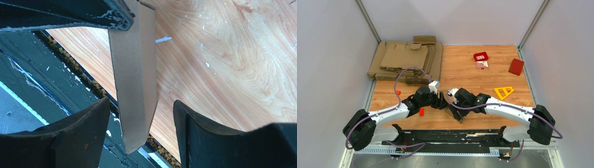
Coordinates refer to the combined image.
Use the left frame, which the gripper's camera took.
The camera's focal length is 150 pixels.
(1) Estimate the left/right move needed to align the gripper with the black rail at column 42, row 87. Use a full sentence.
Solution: The lateral shift required before the jaws line up with the black rail at column 42, row 87 is 17.0 centimetres to the left.
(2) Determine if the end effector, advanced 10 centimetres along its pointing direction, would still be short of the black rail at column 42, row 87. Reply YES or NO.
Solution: NO.
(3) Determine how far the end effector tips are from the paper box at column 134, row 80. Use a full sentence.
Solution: From the end effector fingertips to the paper box at column 134, row 80 it is 3.5 centimetres.
